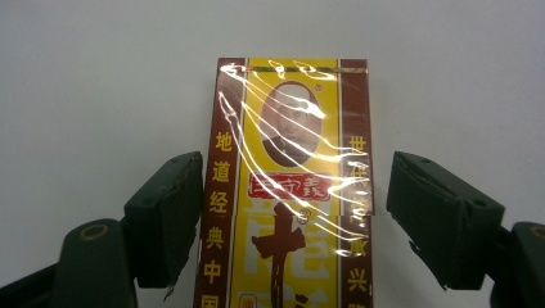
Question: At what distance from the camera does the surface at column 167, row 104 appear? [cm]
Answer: 13.8

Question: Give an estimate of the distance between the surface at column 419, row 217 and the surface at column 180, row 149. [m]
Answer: 0.103

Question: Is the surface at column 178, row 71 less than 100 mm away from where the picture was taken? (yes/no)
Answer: no

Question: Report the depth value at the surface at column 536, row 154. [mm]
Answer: 124

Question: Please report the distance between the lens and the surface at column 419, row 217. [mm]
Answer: 77

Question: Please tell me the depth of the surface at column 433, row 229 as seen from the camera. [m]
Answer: 0.072

